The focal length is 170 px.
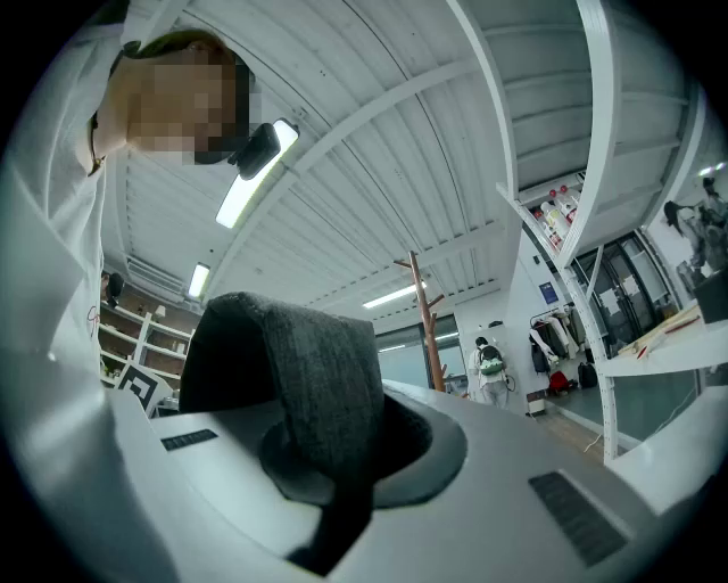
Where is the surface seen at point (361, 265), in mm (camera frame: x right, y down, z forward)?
(-90, -452, 2760)

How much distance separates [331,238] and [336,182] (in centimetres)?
77.9

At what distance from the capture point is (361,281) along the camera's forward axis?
3.06 metres

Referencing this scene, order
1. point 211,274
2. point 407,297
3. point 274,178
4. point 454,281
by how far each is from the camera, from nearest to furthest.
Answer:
point 274,178 < point 211,274 < point 454,281 < point 407,297

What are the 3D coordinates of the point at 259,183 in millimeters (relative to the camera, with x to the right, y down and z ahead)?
(-900, -926, 1164)

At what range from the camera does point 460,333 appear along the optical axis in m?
3.46

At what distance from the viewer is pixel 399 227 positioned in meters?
2.15

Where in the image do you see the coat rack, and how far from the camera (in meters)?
(429, 325), 0.620 meters

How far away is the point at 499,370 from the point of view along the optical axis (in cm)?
187.3

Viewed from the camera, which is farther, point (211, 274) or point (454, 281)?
point (454, 281)

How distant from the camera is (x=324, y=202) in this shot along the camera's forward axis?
1.78 metres

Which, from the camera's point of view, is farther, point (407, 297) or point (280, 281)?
point (407, 297)

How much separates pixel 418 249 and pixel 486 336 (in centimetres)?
206.3

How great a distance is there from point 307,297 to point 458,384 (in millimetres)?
3904

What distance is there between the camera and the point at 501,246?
2.43 meters

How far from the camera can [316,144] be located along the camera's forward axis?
1.09m

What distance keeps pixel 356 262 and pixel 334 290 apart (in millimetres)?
947

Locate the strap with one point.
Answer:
(324, 377)

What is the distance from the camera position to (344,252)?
2471mm
